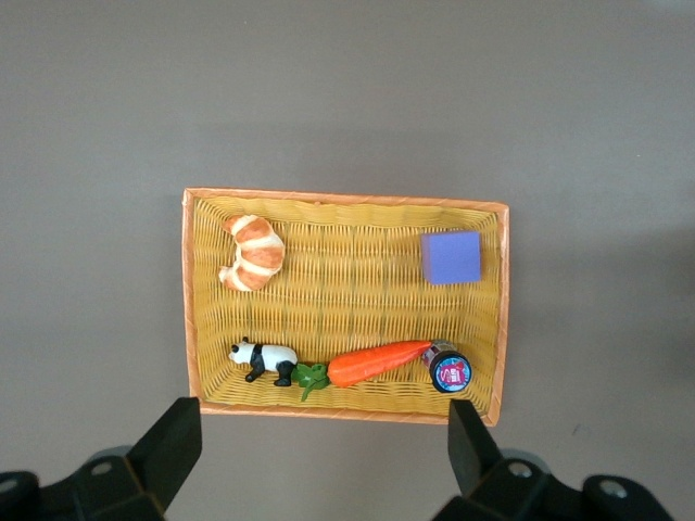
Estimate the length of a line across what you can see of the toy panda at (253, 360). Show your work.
Actual size ≈ 8.7 cm
Edge pixels: (229, 355), (292, 370)
Apparent size = √((292 - 229)² + (370 - 355)²) = 65 px
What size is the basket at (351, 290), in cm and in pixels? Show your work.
Actual size ≈ 39.6 cm
Edge pixels: (184, 299), (507, 314)
Apparent size = √((507 - 184)² + (314 - 299)²) = 323 px
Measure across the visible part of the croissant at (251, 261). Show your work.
Actual size ≈ 9.4 cm
Edge pixels: (249, 290), (255, 216)
Apparent size = √((255 - 249)² + (290 - 216)²) = 74 px
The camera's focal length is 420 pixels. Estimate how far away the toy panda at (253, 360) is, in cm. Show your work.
Depth = focal length × actual size / apparent size = 420 × 8.7 / 65 = 56.2 cm
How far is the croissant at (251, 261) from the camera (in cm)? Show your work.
Depth = focal length × actual size / apparent size = 420 × 9.4 / 74 = 53.4 cm
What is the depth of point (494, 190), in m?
0.56
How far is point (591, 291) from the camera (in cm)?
58.0
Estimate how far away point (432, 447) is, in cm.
60.3
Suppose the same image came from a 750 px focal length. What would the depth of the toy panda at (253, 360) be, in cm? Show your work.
Depth = focal length × actual size / apparent size = 750 × 8.7 / 65 = 100.4 cm
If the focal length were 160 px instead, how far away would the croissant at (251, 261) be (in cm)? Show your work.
Depth = focal length × actual size / apparent size = 160 × 9.4 / 74 = 20.3 cm
